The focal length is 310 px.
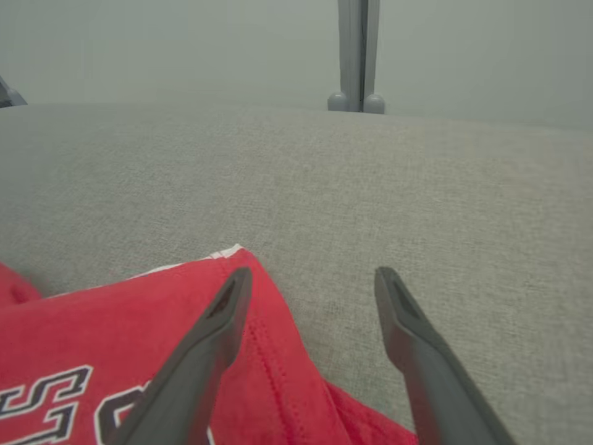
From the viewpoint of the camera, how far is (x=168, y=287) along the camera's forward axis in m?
0.134

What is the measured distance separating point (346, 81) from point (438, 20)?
17.9 centimetres

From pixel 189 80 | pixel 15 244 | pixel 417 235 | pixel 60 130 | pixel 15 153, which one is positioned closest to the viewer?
pixel 417 235

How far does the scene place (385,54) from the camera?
0.540 meters

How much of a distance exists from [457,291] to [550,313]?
0.137 feet

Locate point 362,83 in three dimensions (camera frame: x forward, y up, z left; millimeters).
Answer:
(606, 266, -126)

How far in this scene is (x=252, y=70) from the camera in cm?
64.3

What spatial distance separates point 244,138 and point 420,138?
0.497ft

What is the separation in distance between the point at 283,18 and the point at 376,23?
6.35 inches

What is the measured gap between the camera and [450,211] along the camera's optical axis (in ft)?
0.609

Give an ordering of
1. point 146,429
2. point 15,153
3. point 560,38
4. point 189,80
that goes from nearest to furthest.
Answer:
point 146,429 → point 15,153 → point 560,38 → point 189,80

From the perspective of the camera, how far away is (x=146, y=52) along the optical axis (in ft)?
2.271

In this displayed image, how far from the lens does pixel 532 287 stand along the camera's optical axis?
144 millimetres

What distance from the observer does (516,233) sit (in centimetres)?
16.9

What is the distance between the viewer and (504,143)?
24.1 cm

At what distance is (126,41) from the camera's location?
689 mm

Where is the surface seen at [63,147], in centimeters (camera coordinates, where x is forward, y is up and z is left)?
(30.9, 7.4, 23.0)

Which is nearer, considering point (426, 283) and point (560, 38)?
point (426, 283)

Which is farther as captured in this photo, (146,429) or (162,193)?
(162,193)

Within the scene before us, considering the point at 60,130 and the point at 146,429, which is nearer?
the point at 146,429

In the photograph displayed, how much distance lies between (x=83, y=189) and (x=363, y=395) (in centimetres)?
25.4

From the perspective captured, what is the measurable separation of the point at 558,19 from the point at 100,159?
605 mm

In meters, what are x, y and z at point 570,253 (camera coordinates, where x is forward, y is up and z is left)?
(0.156, -0.016, -0.148)
